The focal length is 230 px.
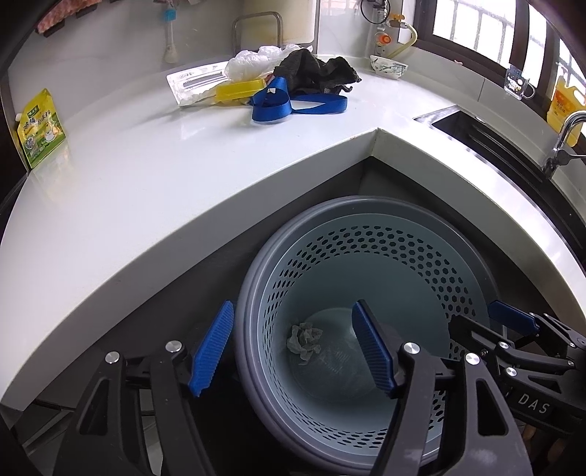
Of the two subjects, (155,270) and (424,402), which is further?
(155,270)

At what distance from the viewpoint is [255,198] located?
0.143 m

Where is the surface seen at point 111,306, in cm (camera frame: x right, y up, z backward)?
(-10.9, -3.6, -9.8)

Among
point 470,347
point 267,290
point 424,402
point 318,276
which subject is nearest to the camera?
point 424,402

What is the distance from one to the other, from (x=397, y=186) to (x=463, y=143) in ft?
1.462

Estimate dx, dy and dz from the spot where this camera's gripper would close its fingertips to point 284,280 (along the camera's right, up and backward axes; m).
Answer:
(-0.009, -0.001, -0.098)

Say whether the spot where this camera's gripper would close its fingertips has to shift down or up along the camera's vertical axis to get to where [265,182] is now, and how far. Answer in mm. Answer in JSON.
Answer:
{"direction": "up", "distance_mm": 76}

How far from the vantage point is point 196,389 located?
0.202ft

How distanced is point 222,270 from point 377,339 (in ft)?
0.416

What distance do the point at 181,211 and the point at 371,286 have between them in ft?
0.916

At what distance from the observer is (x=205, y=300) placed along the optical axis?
0.173m

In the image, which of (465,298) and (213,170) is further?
(465,298)

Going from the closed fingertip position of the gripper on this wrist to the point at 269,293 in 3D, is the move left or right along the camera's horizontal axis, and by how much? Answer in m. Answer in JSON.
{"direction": "left", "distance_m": 0.021}

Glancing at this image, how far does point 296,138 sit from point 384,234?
0.156 meters

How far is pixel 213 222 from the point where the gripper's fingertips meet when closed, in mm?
68

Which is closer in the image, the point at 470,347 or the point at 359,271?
the point at 470,347

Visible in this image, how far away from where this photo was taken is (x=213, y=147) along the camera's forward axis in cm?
16.1

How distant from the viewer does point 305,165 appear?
0.159m

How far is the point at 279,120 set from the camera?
19.4 centimetres

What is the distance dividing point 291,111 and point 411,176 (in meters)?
0.141

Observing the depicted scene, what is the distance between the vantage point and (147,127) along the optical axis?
0.204m

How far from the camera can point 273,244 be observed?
7.35 inches

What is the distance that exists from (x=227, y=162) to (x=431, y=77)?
29.41 inches

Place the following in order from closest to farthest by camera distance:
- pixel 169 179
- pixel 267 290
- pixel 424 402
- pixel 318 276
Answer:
pixel 424 402, pixel 169 179, pixel 267 290, pixel 318 276

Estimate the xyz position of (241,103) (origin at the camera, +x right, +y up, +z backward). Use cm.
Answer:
(-6.3, 17.1, -22.6)

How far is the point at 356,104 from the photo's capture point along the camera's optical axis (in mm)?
244

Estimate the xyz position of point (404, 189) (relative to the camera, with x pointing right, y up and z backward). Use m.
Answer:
(0.130, 0.066, -0.234)
